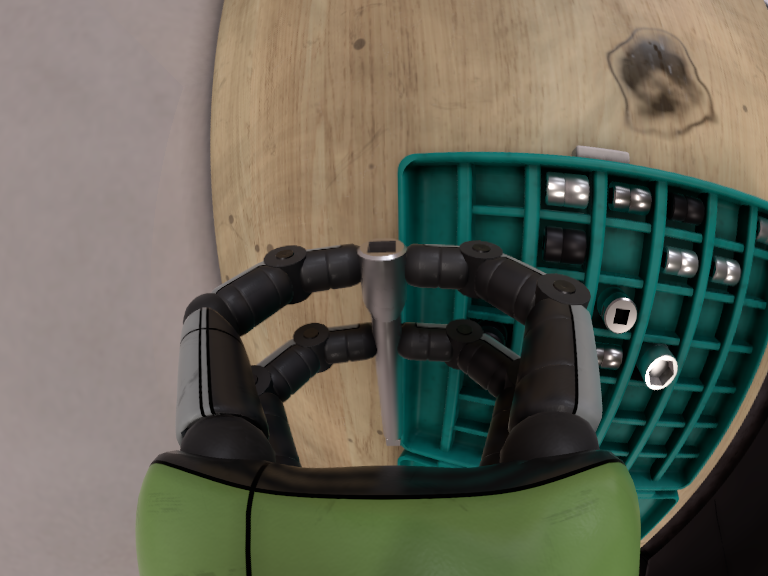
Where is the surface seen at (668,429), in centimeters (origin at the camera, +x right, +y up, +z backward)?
(24.2, -12.0, -14.8)

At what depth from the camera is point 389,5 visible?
0.565ft

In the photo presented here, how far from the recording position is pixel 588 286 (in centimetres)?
15.2

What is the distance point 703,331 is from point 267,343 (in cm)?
44.9

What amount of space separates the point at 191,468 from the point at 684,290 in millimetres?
240

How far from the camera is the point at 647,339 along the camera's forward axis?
141mm

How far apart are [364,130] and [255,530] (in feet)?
0.824

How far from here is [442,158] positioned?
0.545 ft

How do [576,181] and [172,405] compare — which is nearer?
[576,181]

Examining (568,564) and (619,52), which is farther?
(619,52)

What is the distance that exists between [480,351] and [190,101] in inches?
16.68

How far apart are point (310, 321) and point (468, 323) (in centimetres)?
21.6

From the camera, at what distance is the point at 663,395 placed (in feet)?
0.449

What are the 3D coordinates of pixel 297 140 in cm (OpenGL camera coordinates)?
(-8.3, 14.1, -25.2)

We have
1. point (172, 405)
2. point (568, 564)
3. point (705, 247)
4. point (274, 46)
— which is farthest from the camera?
point (172, 405)

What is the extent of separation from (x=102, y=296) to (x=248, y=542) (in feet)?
1.165

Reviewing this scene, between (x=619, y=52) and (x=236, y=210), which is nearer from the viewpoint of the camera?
(x=619, y=52)

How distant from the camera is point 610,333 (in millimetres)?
154

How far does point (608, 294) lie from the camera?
0.150 metres

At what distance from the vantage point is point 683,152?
0.113 meters

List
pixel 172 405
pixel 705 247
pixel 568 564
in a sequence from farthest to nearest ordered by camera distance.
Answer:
pixel 172 405 > pixel 705 247 > pixel 568 564

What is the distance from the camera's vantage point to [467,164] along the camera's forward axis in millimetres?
168

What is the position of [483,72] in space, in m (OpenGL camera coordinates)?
(0.071, 0.154, -0.165)
